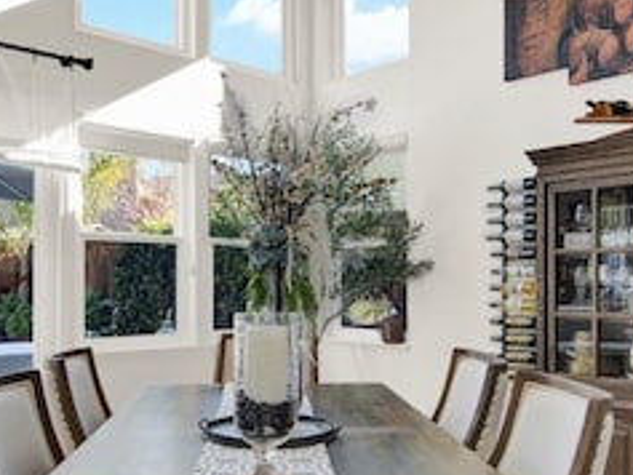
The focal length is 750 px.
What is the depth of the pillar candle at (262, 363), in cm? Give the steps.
Edges: (266, 322), (266, 404)
Actual size: about 18.2 cm
Size in the image = 404 - 322 = 82 px
Depth = focal length * actual size / size in the image = 750 * 18.2 / 82 = 166.5 cm
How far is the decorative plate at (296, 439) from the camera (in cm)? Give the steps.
Edges: (200, 430), (338, 435)
Actual size: about 38.0 cm
Size in the image = sqrt((338 - 200)^2 + (435 - 430)^2) = 138 px
Depth = focal length * actual size / size in the image = 750 * 38.0 / 138 = 206.5 cm
